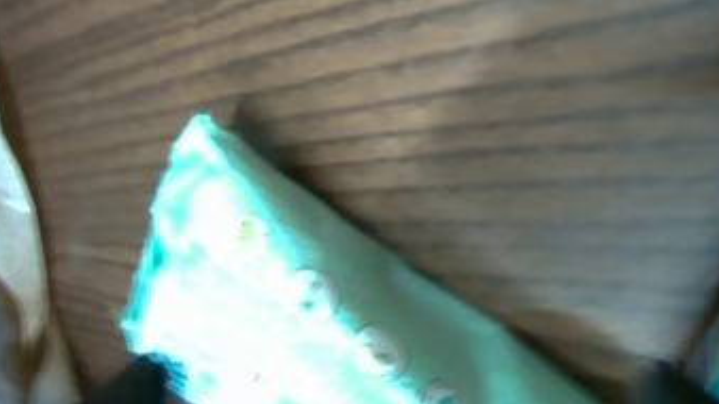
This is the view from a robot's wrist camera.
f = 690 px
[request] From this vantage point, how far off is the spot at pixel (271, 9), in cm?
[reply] Roughly 16.6 cm from the viewpoint.
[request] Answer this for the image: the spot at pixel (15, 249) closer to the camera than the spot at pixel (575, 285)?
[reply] No.
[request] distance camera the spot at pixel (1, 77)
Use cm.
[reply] Depth: 23.1 cm.
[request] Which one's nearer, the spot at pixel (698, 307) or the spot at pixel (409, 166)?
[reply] Going with the spot at pixel (698, 307).
